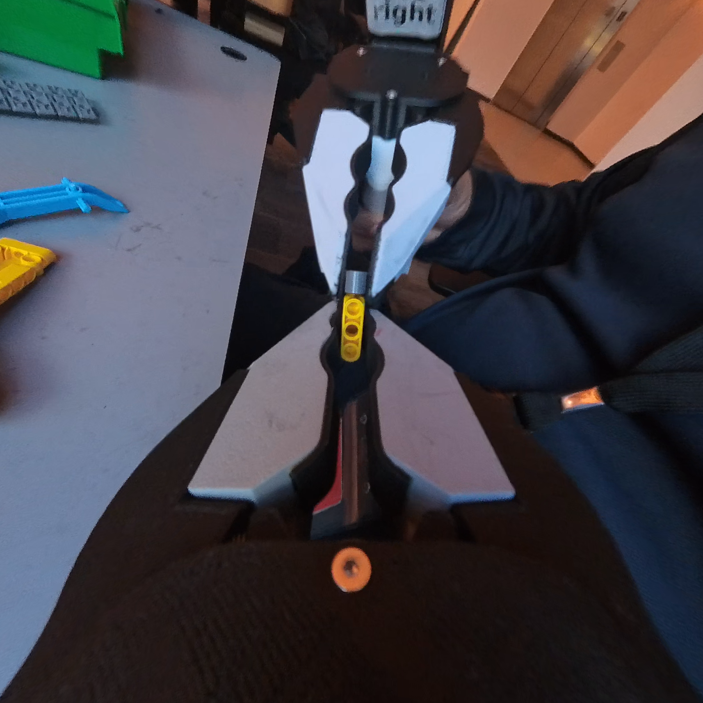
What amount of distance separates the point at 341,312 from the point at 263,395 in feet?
0.169

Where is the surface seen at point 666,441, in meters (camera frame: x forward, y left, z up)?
(0.135, -0.129, -0.036)

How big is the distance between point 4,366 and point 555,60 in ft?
21.219

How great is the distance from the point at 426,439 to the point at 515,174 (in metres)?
4.082

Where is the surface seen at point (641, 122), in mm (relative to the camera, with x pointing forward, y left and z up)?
(2183, -2001, 1585)

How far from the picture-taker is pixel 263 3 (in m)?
0.461

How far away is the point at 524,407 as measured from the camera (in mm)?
160

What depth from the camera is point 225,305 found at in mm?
205

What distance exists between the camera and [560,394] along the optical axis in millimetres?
163

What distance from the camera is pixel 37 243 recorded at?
7.08 inches

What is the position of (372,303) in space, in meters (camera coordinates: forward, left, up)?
(0.128, -0.009, 0.019)

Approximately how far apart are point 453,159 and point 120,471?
0.193 m

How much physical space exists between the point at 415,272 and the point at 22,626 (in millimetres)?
1616

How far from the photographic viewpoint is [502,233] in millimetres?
285

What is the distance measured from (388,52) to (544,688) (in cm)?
24.3

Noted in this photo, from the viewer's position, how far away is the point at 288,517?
0.240 feet

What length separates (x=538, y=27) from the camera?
4109mm

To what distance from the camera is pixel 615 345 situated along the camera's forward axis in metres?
0.168
